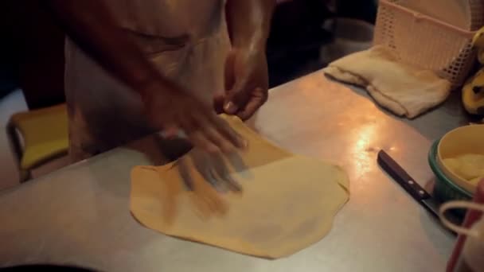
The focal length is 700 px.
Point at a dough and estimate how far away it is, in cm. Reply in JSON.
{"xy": [248, 212], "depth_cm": 111.8}
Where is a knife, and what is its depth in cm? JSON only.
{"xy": [412, 186], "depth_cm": 116.6}
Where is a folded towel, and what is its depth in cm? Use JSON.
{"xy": [392, 80], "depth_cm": 142.5}
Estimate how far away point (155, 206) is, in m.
1.130
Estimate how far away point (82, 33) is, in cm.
119.0
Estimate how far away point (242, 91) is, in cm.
129.5
